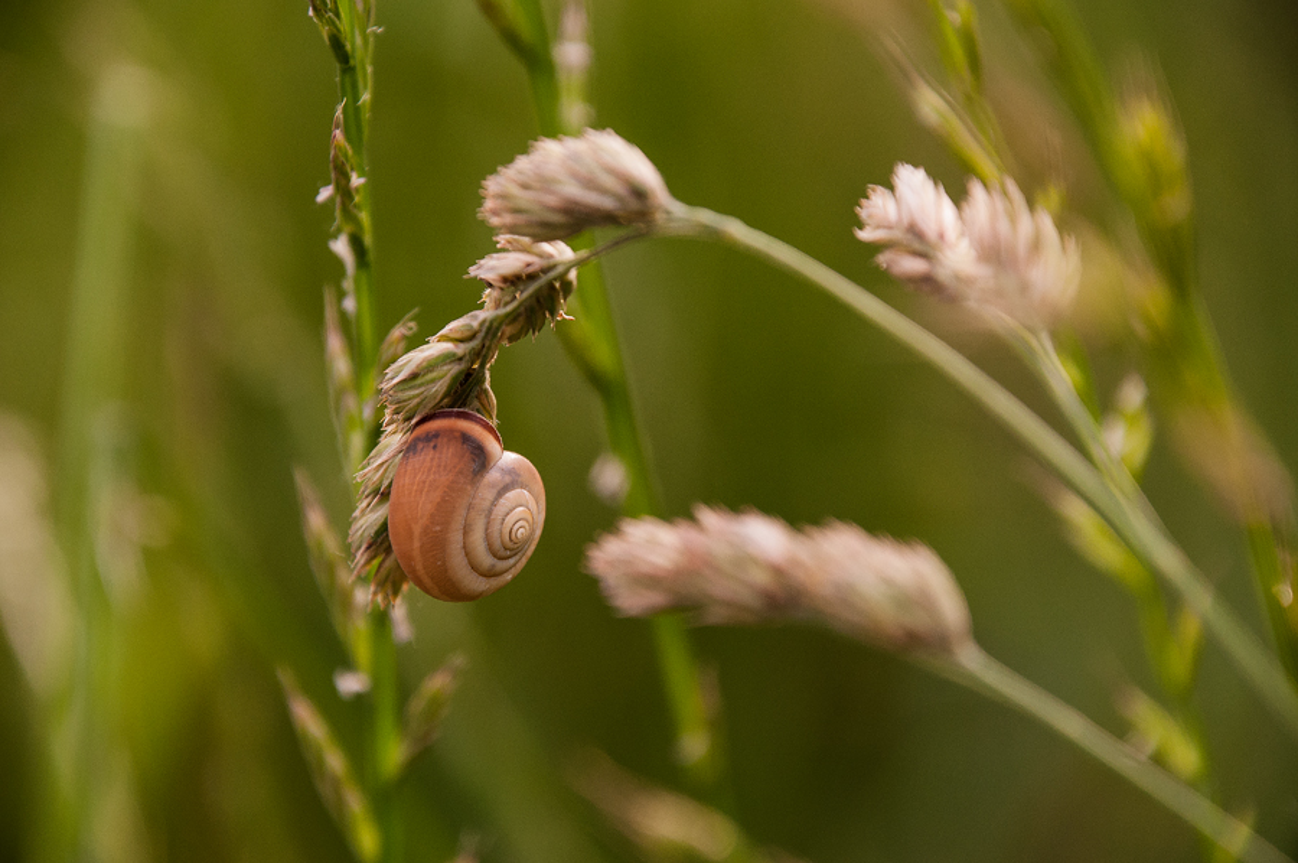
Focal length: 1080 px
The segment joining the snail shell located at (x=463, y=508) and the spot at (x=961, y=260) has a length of 5 centimeters.
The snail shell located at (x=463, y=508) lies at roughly 9 centimeters from the camera.
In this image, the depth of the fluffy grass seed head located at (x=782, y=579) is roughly 9 centimeters.
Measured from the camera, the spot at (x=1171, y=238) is 10 centimeters away.
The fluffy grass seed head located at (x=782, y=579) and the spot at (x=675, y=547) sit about 1 centimeter from each other.
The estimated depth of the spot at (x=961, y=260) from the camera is 8 centimeters.
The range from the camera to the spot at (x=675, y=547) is 9 centimeters.
